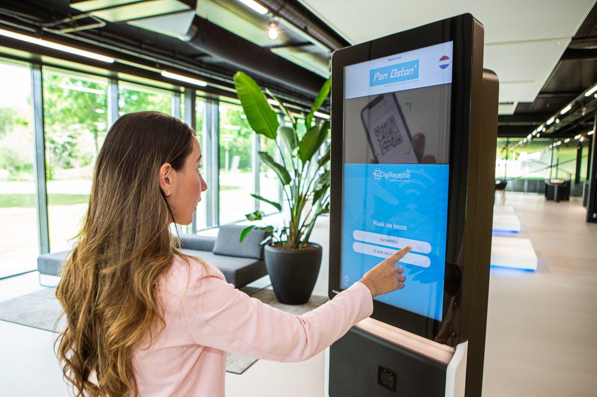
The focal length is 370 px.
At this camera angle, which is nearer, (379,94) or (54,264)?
(379,94)

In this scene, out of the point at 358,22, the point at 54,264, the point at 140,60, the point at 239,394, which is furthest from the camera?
the point at 140,60

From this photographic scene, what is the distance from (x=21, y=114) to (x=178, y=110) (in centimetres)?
302

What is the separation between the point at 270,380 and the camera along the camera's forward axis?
2.68 meters

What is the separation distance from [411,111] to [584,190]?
1519 centimetres

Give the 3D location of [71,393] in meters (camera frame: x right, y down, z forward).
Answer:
(-1.44, 1.24, 2.36)

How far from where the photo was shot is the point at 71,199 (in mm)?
5988

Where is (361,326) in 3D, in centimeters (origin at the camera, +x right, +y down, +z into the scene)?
(25, 52, 151)

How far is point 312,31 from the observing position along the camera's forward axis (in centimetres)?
430

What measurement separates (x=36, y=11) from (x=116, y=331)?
4.84 meters

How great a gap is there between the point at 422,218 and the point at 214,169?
7821mm

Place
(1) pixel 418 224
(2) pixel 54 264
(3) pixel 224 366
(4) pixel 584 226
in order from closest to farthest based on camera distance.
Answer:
(3) pixel 224 366 → (1) pixel 418 224 → (2) pixel 54 264 → (4) pixel 584 226

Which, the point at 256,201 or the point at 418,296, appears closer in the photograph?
the point at 418,296

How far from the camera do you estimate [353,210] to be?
149 cm

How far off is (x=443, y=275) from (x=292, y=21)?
3544mm

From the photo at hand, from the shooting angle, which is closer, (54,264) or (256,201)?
(54,264)

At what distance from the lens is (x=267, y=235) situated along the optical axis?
15.1 ft

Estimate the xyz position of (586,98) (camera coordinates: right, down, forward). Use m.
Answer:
(7.96, -2.78, 10.32)

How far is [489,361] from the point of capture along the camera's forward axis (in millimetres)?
2969

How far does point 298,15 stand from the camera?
3.93 meters

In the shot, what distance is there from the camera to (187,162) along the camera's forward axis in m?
0.97

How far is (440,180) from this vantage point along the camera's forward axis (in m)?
1.19

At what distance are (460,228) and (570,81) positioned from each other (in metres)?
11.1
